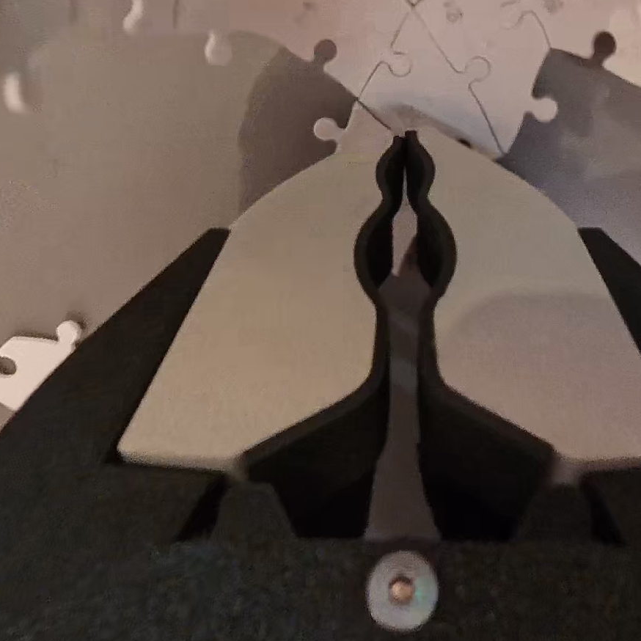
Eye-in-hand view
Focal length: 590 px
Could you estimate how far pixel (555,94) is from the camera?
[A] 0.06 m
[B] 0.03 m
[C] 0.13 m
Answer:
C
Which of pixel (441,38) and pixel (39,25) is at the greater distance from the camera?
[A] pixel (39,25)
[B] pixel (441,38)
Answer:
A
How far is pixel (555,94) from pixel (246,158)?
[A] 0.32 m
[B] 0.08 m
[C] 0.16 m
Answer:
B
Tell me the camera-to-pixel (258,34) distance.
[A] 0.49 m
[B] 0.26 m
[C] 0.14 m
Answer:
C
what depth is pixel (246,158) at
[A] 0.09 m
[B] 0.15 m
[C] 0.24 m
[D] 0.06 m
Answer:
B
